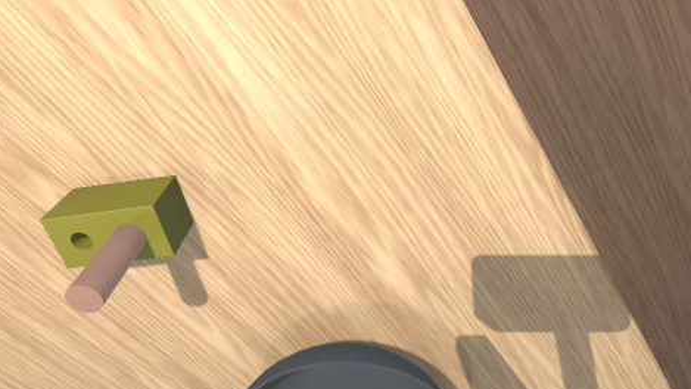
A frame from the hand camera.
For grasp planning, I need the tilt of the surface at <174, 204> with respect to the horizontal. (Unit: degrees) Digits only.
90

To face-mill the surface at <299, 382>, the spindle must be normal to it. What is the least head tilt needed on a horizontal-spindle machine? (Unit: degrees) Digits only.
85

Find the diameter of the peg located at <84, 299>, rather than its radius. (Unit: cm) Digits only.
1.7

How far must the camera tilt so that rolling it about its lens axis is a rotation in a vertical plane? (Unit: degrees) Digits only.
59

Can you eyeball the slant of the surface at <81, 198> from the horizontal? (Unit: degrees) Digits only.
90

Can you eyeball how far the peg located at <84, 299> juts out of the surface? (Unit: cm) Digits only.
5.0

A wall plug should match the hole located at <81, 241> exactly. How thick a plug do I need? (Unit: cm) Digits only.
1.2

